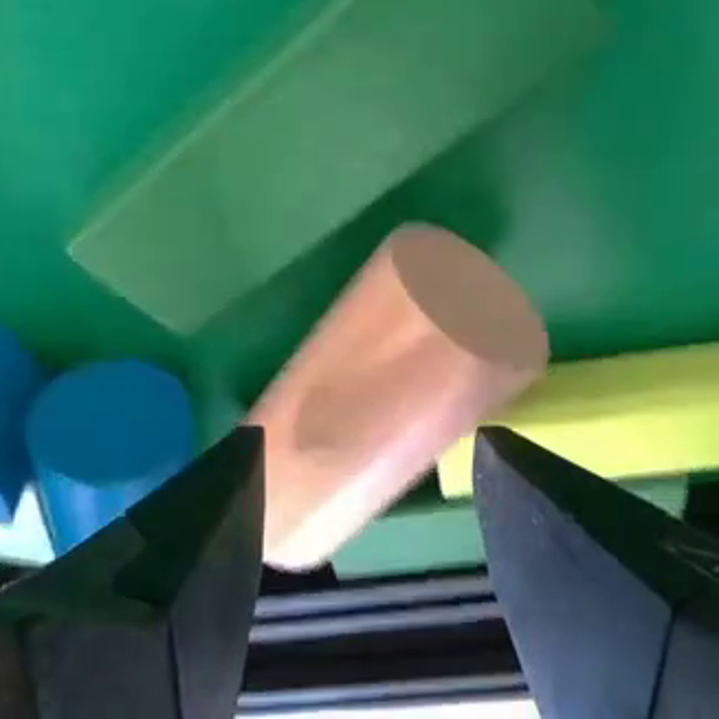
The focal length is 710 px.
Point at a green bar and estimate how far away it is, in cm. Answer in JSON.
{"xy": [335, 126], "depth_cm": 9.8}
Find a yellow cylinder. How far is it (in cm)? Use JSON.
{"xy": [698, 401], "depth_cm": 11.7}
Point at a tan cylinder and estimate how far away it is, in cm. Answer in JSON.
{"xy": [390, 401], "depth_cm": 10.7}
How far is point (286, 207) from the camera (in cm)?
10.7
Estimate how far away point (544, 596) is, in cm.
8.1
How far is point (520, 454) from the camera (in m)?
0.093
